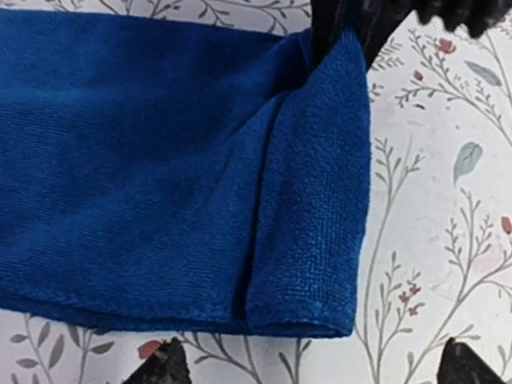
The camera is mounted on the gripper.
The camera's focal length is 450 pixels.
After the wrist spins the camera 360 degrees about its viewing axis, where does the long royal-blue cloth towel at (x=106, y=172) appear, right or left?

left

If the camera had to face away from the long royal-blue cloth towel at (x=106, y=172), which way would it rotate, right or left?

right

